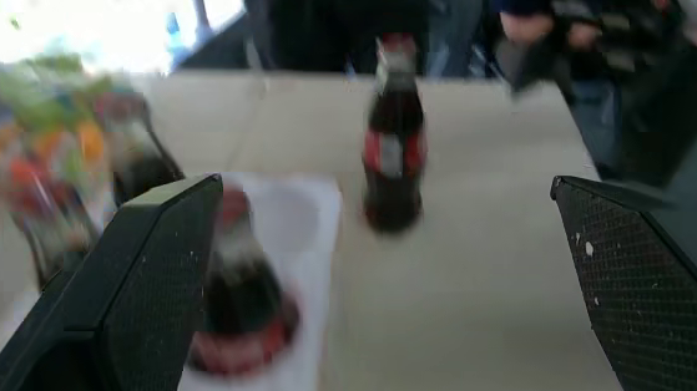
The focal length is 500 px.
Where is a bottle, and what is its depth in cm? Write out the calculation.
Pixel: (394, 157)
Edges: (367, 133), (424, 133)
Size in pixels = 424 - 367 = 57 px
Actual size ≈ 4.8 cm
Distance = focal length × actual size / size in pixels = 500 × 4.8 / 57 = 42.1 cm
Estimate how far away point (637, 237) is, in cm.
7.4
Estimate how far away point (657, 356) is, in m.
0.070
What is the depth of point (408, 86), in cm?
39.7
